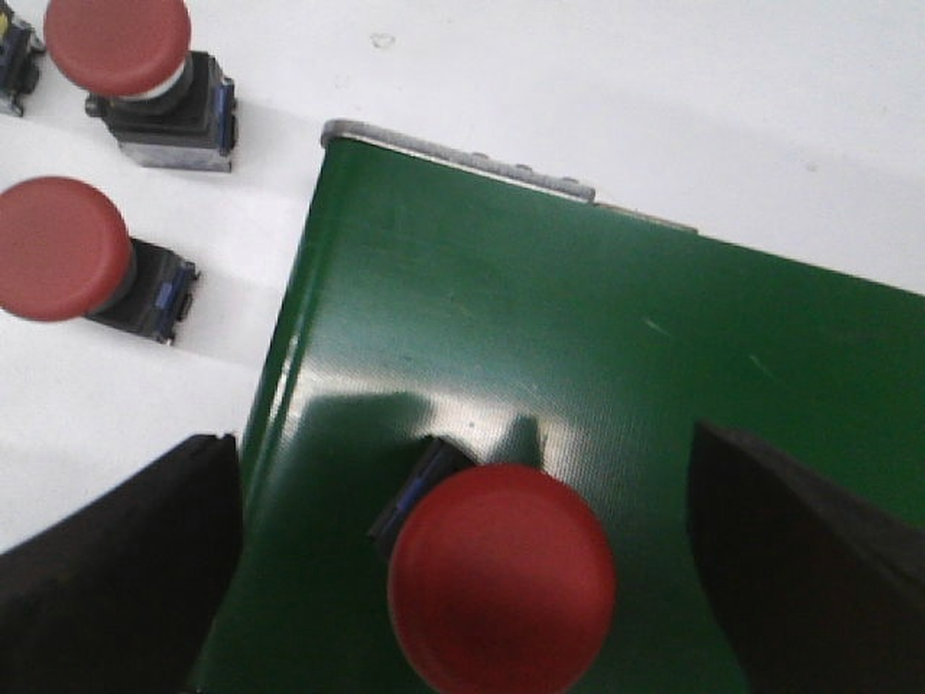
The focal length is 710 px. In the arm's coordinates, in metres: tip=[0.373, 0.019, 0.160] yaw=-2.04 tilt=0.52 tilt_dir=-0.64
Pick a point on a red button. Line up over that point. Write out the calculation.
Red button: pixel (502, 574)
Spot straight below the gripper: (457, 515)
Offset right in the picture: about 0.008 m
Offset up in the picture: about -0.009 m
Picture right, in the arm's axes = (cos(yaw), sin(yaw)) = (cos(-2.04), sin(-2.04)) = (-0.452, -0.892)
Picture up, in the arm's axes = (-sin(yaw), cos(yaw)) = (0.892, -0.452)
Move = offset right * picture right + offset up * picture up = 0.008 * (-0.452, -0.892) + (-0.009) * (0.892, -0.452) = (-0.012, -0.003) m
Goal = tip + move = (0.373, 0.019) + (-0.012, -0.003) = (0.361, 0.016) m
Length of the move = sqrt((-0.012)^2 + (-0.003)^2) = 0.012 m
Lined up before the move (within 0.02 m)? 0.012 < 0.02, so yes
